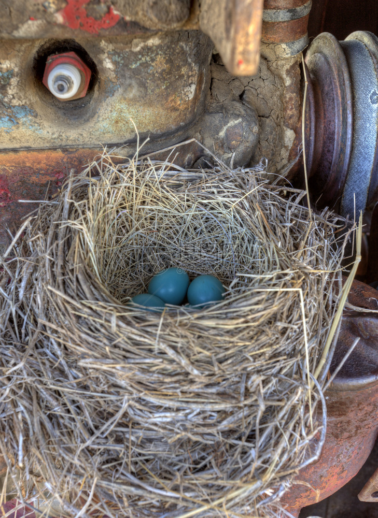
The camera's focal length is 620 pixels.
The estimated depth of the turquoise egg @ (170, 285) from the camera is 35.7 centimeters.
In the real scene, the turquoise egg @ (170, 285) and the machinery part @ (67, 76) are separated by 12.7 centimeters, point to point.
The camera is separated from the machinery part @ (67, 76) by 31.9 centimeters.
